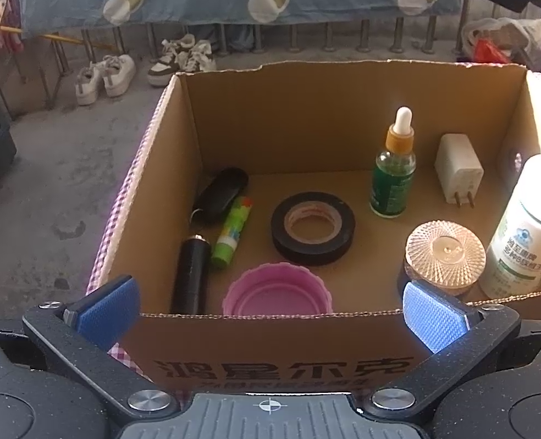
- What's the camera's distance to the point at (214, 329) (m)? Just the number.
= 0.17
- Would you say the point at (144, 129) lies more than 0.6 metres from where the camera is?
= yes
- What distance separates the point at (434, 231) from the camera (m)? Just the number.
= 0.26
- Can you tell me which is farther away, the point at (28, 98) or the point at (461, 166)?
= point at (28, 98)
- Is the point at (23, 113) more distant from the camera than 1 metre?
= yes
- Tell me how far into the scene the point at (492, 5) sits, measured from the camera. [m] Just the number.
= 1.35
